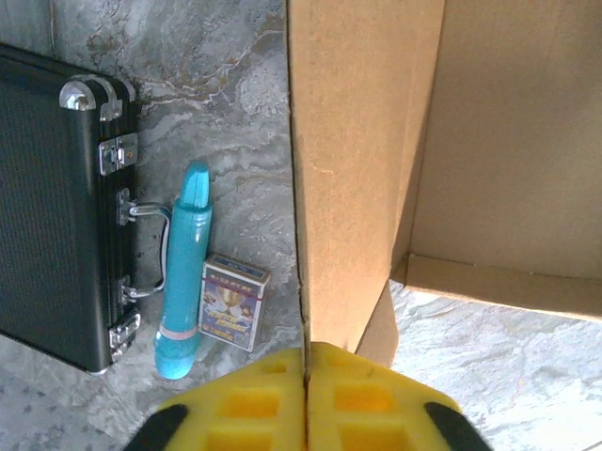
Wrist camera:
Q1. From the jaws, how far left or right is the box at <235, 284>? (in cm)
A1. 6.0 left

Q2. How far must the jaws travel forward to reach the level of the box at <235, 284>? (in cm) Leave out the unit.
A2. 20.8

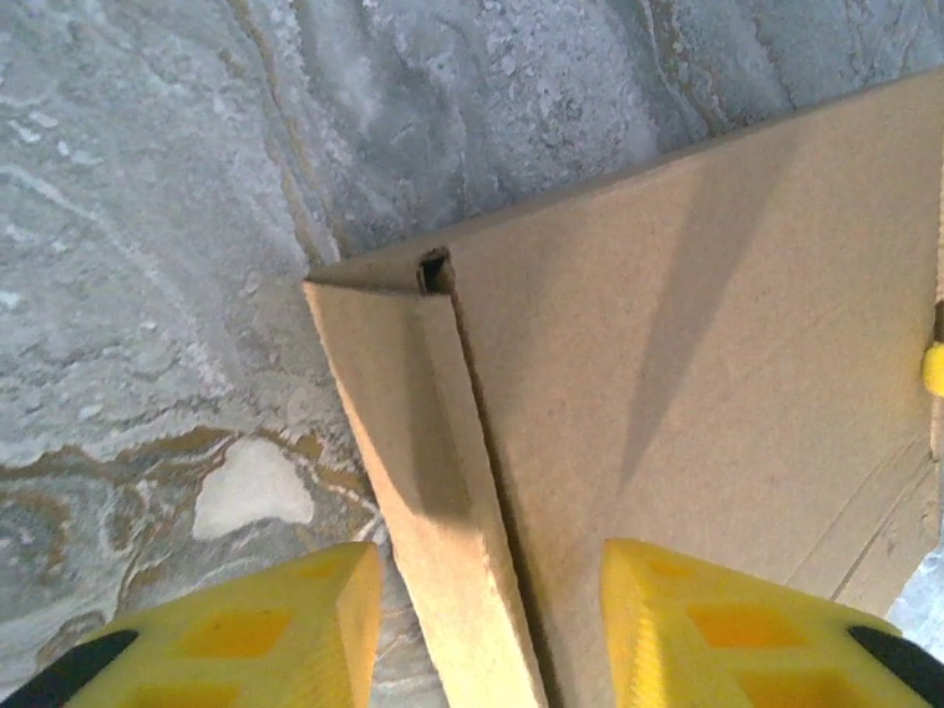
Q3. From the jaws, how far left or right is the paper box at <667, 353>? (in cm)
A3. 3.3 right

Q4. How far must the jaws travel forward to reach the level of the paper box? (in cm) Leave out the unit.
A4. 2.9

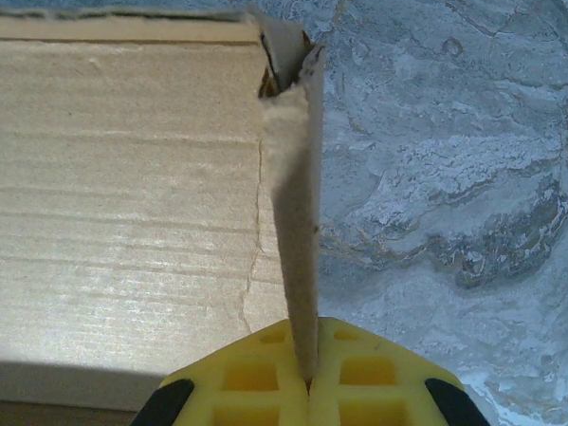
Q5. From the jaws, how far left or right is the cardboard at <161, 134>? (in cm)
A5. 5.9 left

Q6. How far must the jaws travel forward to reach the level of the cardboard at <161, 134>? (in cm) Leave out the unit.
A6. 7.9

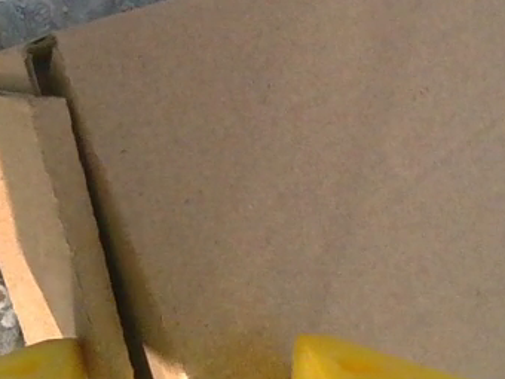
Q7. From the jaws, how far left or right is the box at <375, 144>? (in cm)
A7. 3.8 right

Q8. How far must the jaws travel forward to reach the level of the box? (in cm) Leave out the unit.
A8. 3.6

